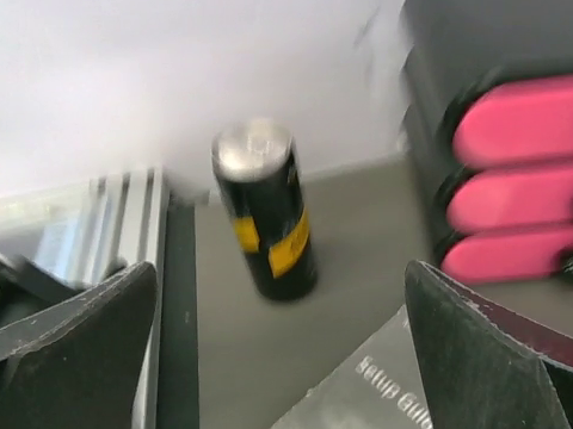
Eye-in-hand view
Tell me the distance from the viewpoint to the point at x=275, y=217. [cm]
31.9 cm
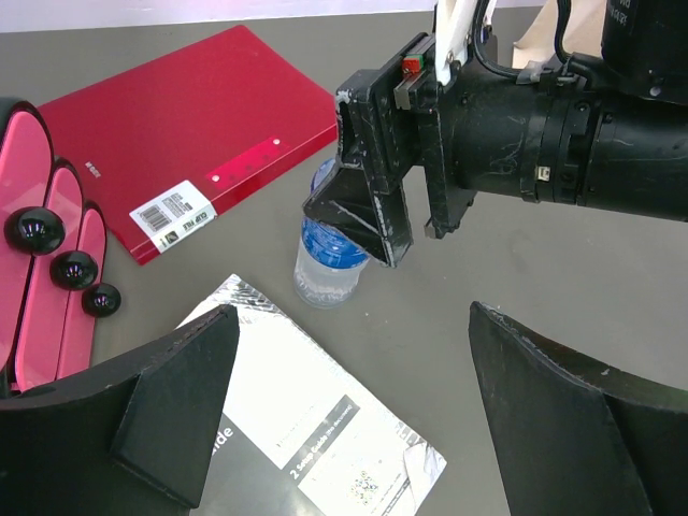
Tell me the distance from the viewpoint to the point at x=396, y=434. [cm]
36.5 cm
